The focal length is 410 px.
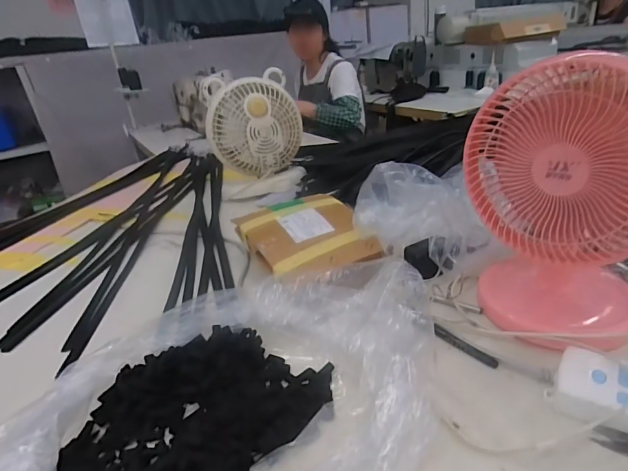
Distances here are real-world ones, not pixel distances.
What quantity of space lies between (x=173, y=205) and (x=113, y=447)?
0.645 metres

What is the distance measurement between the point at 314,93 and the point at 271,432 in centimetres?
170.3

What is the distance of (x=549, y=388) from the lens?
0.411 m

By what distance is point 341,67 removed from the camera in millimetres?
1727

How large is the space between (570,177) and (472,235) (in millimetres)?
188

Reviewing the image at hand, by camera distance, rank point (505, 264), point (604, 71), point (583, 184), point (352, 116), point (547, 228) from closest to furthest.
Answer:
point (604, 71) < point (583, 184) < point (547, 228) < point (505, 264) < point (352, 116)

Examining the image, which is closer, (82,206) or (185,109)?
(82,206)

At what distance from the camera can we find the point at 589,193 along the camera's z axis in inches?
15.50

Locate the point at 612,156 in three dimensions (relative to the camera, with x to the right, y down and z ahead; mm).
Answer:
(281, -74, 367)

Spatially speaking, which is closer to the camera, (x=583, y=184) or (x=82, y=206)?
(x=583, y=184)

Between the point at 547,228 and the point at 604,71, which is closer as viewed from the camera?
the point at 604,71

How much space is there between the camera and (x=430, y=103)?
1907 mm

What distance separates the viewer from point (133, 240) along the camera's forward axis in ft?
2.798

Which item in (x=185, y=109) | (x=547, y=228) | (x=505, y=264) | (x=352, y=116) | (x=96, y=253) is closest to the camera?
(x=547, y=228)

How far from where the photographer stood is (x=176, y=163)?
1301 mm

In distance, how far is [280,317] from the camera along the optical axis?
1.688 ft

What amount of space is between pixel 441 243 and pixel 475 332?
14.6 cm

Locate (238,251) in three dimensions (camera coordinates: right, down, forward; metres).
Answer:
(-0.139, 0.030, 0.773)

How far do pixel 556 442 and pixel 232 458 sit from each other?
28.9cm

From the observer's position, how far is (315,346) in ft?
1.623

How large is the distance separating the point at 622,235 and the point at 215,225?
0.713 meters

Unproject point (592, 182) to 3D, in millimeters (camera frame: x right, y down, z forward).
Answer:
(278, -53, 389)

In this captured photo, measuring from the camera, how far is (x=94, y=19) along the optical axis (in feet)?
6.181
